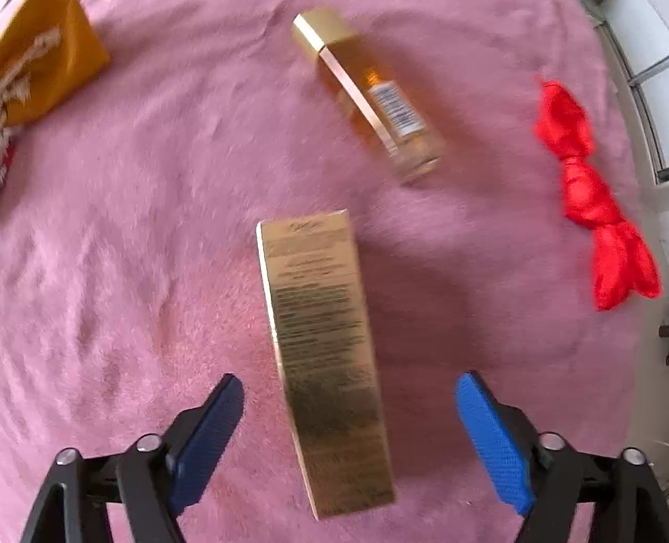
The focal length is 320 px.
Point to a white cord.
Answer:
(48, 38)

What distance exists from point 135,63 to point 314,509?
28.5cm

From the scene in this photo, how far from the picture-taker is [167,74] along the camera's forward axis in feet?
0.528

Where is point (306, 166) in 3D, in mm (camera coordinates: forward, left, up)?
(162, 15, 55)

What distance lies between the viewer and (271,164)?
6.32 inches

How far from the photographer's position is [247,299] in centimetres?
15.2

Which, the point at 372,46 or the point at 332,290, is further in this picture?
the point at 372,46

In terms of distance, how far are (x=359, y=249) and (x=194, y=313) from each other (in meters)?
0.088

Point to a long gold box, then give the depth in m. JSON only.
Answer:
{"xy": [325, 362], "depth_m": 0.116}

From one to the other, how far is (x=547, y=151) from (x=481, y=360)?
157 mm

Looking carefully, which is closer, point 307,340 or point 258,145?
point 307,340

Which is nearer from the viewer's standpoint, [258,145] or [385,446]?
[385,446]

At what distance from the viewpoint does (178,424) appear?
0.261 feet

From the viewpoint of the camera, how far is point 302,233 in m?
0.121

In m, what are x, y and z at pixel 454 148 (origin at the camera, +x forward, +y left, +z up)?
(0.173, -0.070, 0.074)

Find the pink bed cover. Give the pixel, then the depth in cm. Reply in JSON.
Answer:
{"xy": [140, 257], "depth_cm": 14.8}

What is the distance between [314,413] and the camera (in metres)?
0.113

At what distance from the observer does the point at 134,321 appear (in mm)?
144

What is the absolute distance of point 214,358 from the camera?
0.146 meters

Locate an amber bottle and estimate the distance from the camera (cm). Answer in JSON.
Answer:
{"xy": [376, 95], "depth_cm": 14.4}

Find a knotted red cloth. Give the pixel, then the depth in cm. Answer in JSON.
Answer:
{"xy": [594, 194], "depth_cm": 15.3}

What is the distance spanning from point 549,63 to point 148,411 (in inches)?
15.71
